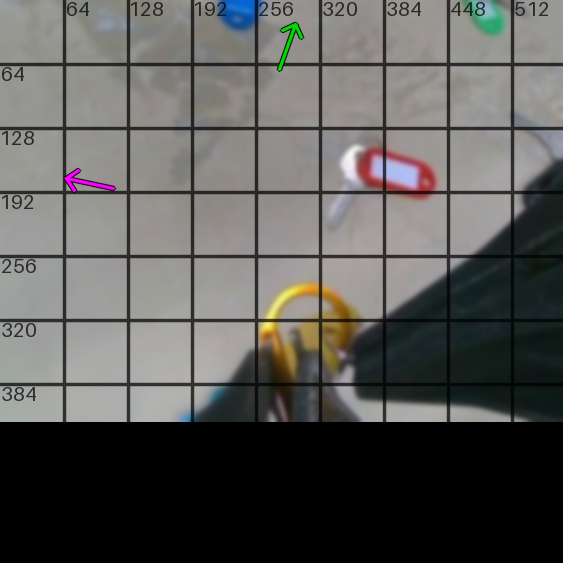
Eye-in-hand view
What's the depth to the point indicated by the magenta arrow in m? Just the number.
0.294
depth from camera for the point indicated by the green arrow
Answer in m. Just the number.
0.356
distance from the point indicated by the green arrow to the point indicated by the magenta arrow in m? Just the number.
0.160
